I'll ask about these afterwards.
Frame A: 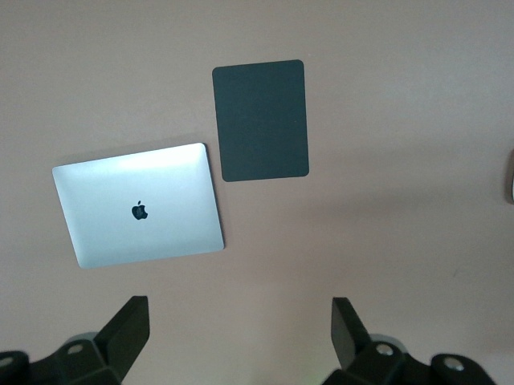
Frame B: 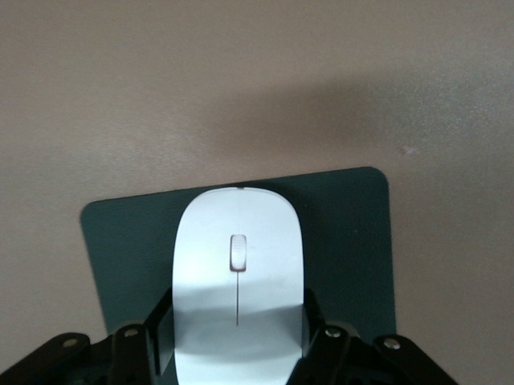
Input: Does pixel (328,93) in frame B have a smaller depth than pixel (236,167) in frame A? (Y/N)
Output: Y
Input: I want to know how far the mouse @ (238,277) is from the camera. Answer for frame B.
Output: approx. 0.126 metres
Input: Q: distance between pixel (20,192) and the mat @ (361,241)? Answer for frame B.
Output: approx. 0.181 metres
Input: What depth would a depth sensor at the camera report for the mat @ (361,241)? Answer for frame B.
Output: approx. 0.161 metres
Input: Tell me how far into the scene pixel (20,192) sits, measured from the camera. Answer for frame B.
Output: approx. 0.163 metres
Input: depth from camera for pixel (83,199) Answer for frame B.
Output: approx. 0.162 metres
